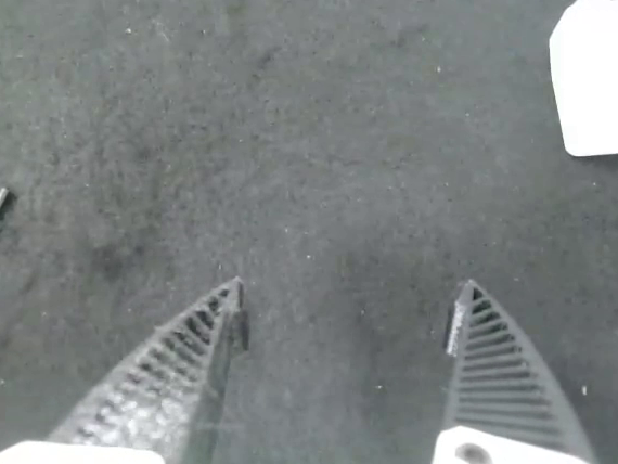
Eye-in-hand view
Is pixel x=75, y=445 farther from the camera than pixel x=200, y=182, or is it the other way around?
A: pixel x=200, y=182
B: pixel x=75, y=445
A
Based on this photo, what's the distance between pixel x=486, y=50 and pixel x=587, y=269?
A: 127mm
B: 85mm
B
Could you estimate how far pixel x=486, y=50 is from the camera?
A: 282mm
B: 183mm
B
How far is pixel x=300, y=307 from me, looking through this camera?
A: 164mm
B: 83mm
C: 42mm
A
